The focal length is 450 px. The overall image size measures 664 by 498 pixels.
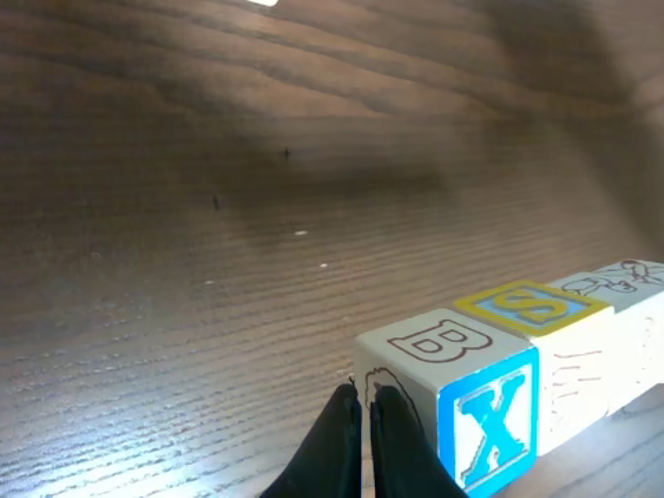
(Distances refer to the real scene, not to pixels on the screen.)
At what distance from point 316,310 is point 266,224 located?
44 millimetres

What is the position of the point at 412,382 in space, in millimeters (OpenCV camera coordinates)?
(16, 26, 85)

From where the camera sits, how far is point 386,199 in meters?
0.223

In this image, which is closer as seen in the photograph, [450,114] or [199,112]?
[199,112]

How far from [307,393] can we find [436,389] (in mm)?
126

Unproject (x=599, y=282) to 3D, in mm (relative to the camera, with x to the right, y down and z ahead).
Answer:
(79, 10, 127)

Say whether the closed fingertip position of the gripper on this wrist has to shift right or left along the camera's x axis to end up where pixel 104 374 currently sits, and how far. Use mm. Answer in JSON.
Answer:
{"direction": "left", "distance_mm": 85}

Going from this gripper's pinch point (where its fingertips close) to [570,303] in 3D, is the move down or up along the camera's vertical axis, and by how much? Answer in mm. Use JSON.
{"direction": "up", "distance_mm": 20}

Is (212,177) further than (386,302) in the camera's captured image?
No

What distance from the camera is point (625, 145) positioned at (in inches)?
13.21

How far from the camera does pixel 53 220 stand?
0.157 meters

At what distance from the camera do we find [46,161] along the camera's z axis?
15.7cm

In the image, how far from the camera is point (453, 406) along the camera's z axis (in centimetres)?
8.1

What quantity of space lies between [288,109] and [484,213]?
0.419ft

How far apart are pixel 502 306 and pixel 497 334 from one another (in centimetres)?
1.5

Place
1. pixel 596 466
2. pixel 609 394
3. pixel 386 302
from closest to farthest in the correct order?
pixel 609 394 < pixel 386 302 < pixel 596 466

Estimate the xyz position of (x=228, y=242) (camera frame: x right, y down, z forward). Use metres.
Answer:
(-0.041, -0.002, 0.184)

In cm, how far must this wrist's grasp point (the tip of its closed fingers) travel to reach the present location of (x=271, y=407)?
10.4

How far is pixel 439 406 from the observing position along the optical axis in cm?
8.0

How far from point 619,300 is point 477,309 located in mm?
41

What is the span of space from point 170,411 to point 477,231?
17.9 centimetres

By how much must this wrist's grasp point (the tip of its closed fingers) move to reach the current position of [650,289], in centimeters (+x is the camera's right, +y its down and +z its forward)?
(8.4, -2.2, 2.5)

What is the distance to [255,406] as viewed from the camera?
0.608ft

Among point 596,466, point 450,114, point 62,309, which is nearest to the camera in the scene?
point 62,309

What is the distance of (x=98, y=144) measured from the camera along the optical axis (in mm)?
165

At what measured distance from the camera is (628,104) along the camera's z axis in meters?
0.341

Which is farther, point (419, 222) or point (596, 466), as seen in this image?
point (596, 466)
